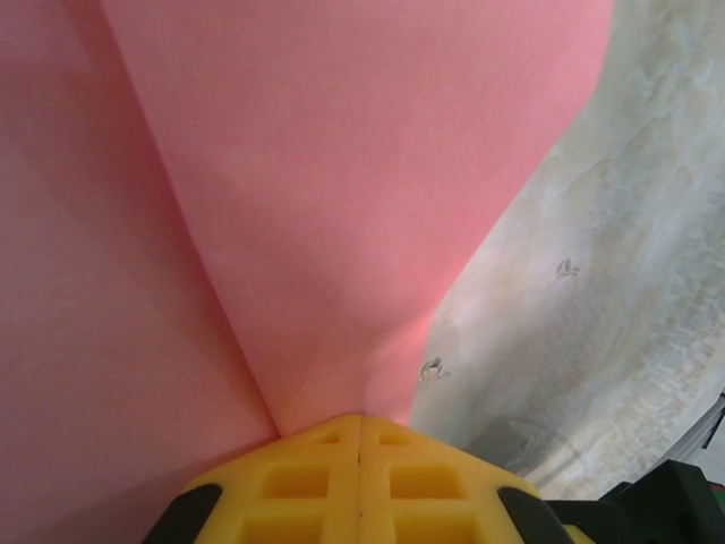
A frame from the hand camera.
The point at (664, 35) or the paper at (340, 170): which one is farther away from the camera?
The point at (664, 35).

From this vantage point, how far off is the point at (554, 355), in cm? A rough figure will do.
Roughly 15 cm.

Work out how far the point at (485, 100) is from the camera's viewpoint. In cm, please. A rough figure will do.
Roughly 8 cm.

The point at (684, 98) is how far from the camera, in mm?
Roughly 131 mm.

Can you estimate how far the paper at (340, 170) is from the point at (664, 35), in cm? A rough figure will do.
Roughly 10 cm.

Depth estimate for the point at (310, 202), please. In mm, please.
Roughly 65 mm.

